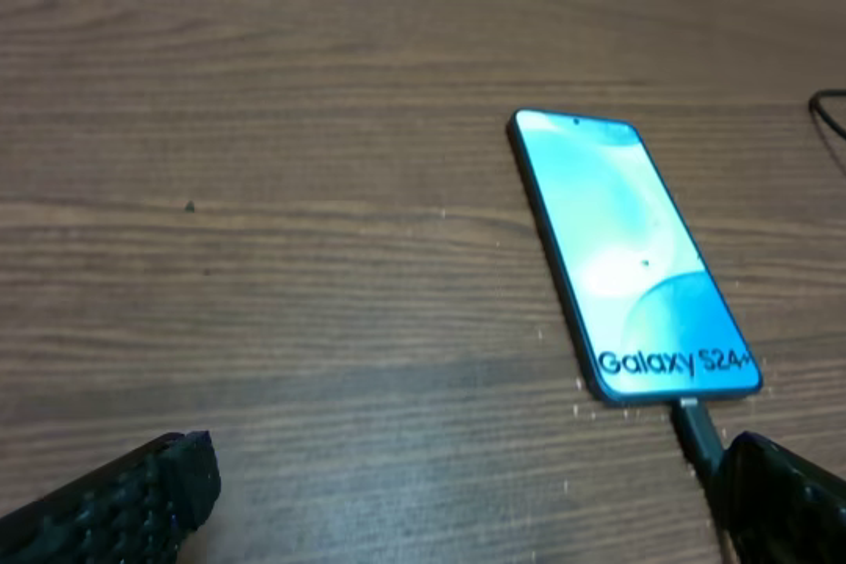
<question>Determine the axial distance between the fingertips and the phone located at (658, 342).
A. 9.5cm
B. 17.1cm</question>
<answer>A</answer>
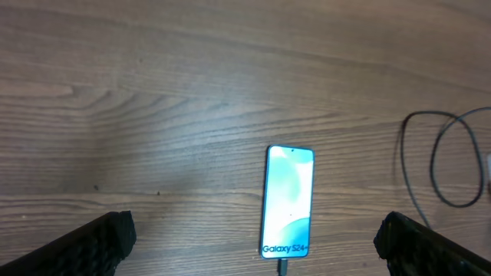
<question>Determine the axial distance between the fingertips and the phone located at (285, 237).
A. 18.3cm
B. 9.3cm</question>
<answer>A</answer>
